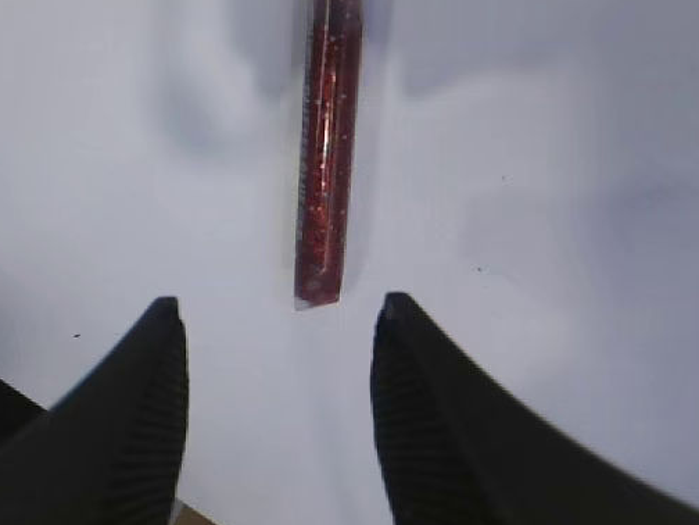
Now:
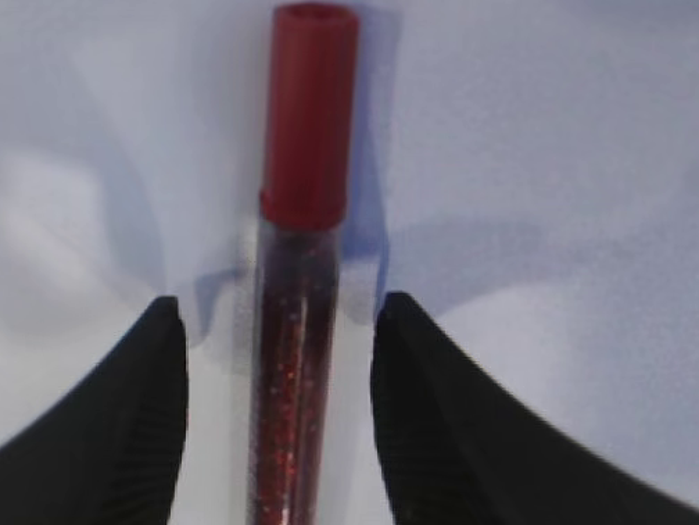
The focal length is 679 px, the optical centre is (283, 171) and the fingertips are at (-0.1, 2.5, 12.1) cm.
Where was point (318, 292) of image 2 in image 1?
[349, 19]
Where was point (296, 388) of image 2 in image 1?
[334, 98]
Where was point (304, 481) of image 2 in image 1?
[338, 185]
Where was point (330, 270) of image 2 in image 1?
[357, 6]
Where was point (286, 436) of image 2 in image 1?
[326, 142]
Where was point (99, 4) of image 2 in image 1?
out of view
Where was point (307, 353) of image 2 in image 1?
[342, 71]
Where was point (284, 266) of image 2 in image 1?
out of view
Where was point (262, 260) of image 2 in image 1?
[312, 1]
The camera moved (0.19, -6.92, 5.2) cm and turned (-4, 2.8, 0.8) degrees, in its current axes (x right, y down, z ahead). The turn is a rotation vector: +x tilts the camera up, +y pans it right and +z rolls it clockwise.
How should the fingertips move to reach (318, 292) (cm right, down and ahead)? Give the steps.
In image 1: (349, 19)
Lens distortion: small
Without the rotation = (349, 19) rotated by (4, -2.8, -0.8) degrees = (314, -32)
Parallax in y = -32 - 292 = -324 px
Pixels from centre = -32 - 171 = -203 px
Depth = (focal length * move down - pixels from centre * move ahead) / parallax = (679 * (-6.92) - (-203) * 5.2) / (-324) = (-4698.68 - (-1055.6)) / (-324) = -3643.08 / (-324) = 11.2 cm
Right of the camera = (x - centre x) * depth / focal length = (318 - 283) * 11.2 / 679 = 0.6 cm
Down from the camera = (y - centre y) * depth / focal length = (292 - 171) * 11.2 / 679 = 2.0 cm
Offset = (right, down, depth) - fingertips = (0.6, 2.0, 11.2) - (-0.1, 2.5, 12.1) = (0.7, -0.5, -0.9) cm
Would the fingertips close on that exact spot? yes
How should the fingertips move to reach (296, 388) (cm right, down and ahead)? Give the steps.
In image 1: (334, 98)
Lens distortion: small
Without the rotation = (334, 98) rotated by (4, -2.8, -0.8) degrees = (300, 49)
Parallax in y = 49 - 388 = -339 px
Pixels from centre = 49 - 171 = -122 px
Depth = (focal length * move down - pixels from centre * move ahead) / parallax = (679 * (-6.92) - (-122) * 5.2) / (-339) = (-4698.68 - (-634.4)) / (-339) = -4064.28 / (-339) = 12.0 cm
Right of the camera = (x - centre x) * depth / focal length = (296 - 283) * 12.0 / 679 = 0.2 cm
Down from the camera = (y - centre y) * depth / focal length = (388 - 171) * 12.0 / 679 = 3.8 cm
Offset = (right, down, depth) - fingertips = (0.2, 3.8, 12.0) - (-0.1, 2.5, 12.1) = (0.3, 1.3, -0.1) cm
Would the fingertips close on that exact spot? maybe
